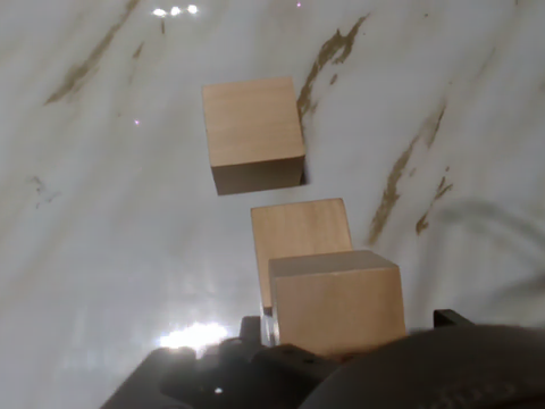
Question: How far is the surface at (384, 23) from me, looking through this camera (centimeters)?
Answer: 34.9 cm.

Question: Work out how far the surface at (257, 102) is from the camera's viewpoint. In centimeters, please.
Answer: 27.6 cm.

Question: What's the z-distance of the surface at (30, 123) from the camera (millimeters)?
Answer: 320 mm.

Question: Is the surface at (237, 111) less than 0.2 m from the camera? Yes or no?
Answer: No.

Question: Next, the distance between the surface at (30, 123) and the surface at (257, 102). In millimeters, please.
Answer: 151 mm.

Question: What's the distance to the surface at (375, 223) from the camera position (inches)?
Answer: 12.1 in.

